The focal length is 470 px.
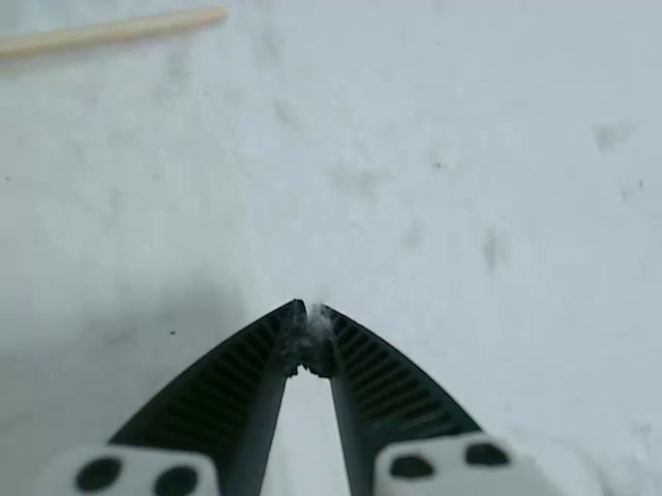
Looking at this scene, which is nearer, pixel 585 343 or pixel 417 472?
pixel 417 472

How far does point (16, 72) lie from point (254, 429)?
111 millimetres

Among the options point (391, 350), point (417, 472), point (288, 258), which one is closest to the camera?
point (417, 472)

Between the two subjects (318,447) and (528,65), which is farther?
(528,65)

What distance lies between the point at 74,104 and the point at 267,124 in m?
0.053

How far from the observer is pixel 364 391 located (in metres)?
0.099

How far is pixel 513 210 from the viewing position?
0.170 metres

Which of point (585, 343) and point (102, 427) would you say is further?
point (585, 343)

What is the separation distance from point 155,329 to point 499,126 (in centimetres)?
13.6

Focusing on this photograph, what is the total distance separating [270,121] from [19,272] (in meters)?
0.079

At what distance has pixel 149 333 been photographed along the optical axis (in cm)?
12.4

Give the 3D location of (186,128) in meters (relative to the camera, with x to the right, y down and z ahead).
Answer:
(-0.040, -0.032, 0.136)

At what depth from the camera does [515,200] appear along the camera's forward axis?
17.1 centimetres

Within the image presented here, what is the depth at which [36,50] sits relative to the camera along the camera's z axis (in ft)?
0.415

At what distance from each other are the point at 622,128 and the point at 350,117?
0.121m

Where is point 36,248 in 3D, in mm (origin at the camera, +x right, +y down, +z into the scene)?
(-73, 2, 119)

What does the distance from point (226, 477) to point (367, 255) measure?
83 millimetres

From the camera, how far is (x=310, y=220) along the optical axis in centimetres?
14.4

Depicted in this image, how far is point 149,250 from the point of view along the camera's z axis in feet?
0.418

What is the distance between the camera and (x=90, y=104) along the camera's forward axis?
0.129 meters

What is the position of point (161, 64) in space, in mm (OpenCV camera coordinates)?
(-47, -51, 137)

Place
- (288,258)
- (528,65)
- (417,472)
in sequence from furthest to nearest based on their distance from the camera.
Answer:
(528,65), (288,258), (417,472)

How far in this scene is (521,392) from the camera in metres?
0.158
